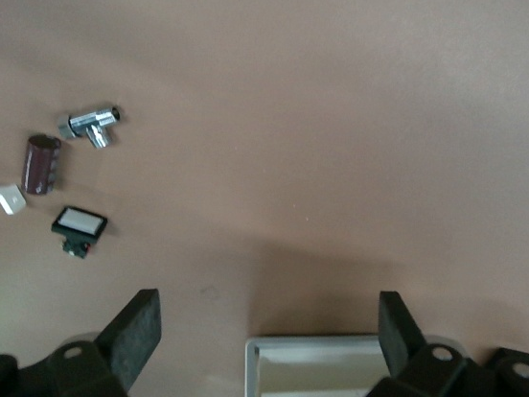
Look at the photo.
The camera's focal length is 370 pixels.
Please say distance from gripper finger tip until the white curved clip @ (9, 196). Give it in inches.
15.5in from the fingertips.
